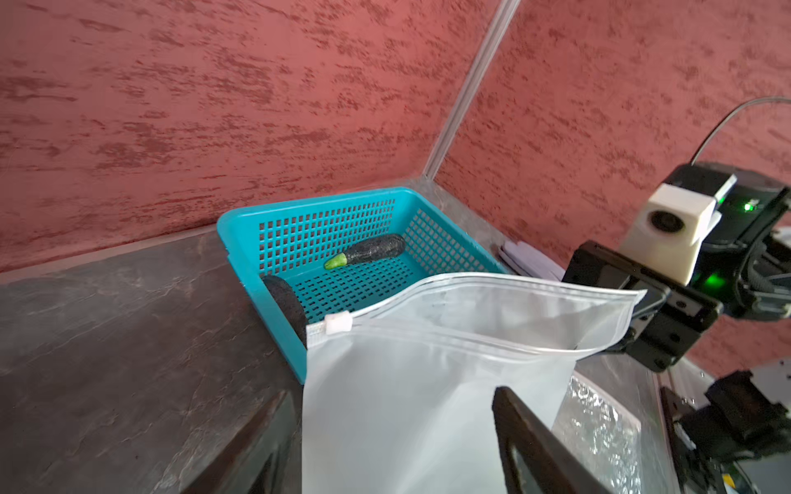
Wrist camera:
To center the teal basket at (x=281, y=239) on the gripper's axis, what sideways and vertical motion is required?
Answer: 0.146 m to the left; 0.071 m down
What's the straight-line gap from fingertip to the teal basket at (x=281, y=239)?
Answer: 0.312 m
